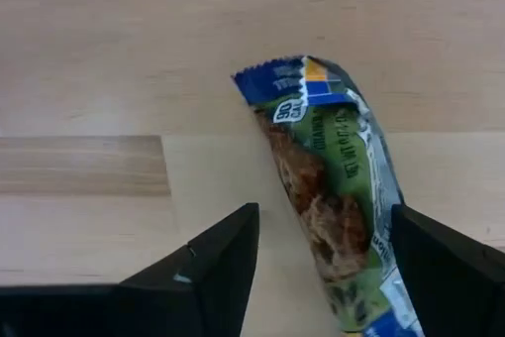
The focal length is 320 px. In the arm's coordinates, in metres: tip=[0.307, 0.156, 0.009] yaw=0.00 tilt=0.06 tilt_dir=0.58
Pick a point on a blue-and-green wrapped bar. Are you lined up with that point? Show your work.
Blue-and-green wrapped bar: pixel (334, 178)
Going straight down, the gripper lands at: (325, 217)
Error right in the picture ≈ -0.001 m
Error up in the picture ≈ 0.023 m
Picture right, in the arm's axes = (cos(yaw), sin(yaw)) = (cos(0.00), sin(0.00)) = (1.000, 0.000)
Picture up, in the arm's axes = (-sin(yaw), cos(yaw)) = (0.000, 1.000)
Move = error right × picture right + error up × picture up = -0.001 × (1.000, 0.000) + 0.023 × (0.000, 1.000) = (-0.001, 0.023) m
New position = tip + move = (0.307, 0.156) + (-0.001, 0.023) = (0.306, 0.179) m
Distance to move = √((-0.001)² + 0.023²) = 0.023 m
Lined up (within 0.02 m)? 0.023 ≥ 0.02, so no
